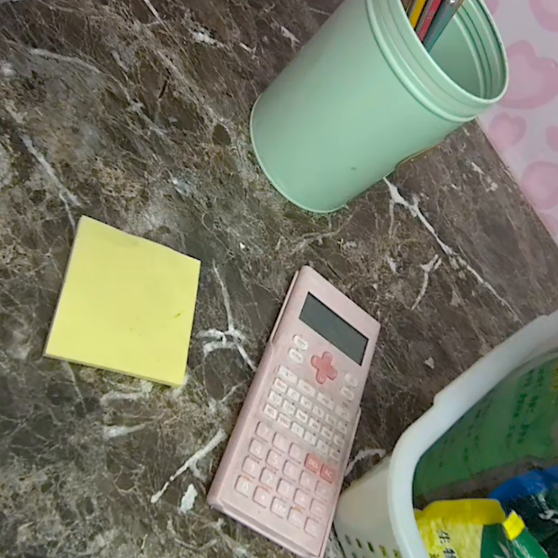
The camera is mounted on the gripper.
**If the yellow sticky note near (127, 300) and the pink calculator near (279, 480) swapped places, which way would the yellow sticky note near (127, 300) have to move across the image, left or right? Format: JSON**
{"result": "right"}

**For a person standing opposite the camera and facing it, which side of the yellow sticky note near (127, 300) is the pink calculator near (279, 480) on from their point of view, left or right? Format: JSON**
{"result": "left"}

